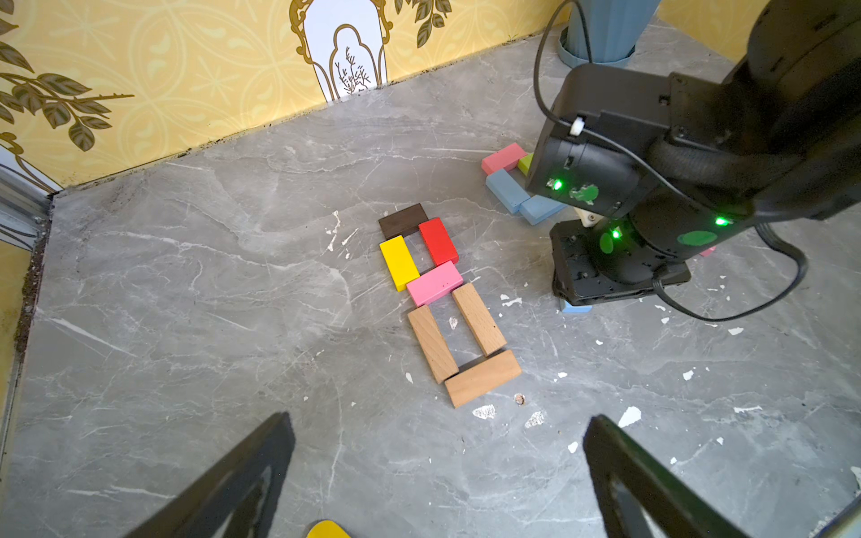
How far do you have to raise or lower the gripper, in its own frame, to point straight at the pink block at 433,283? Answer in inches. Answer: down: 3.5in
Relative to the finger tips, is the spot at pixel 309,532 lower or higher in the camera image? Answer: lower
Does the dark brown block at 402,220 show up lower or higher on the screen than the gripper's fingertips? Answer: higher
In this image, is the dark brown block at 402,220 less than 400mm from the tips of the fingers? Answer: yes
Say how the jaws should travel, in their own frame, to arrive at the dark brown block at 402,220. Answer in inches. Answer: left: 1.5in / down: 1.8in / forward: 11.9in
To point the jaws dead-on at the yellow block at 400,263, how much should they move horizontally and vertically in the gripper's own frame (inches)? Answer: left: 1.5in / down: 3.0in
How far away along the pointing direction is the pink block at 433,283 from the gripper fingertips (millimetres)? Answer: about 231mm
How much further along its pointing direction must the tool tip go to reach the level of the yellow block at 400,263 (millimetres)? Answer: about 254mm
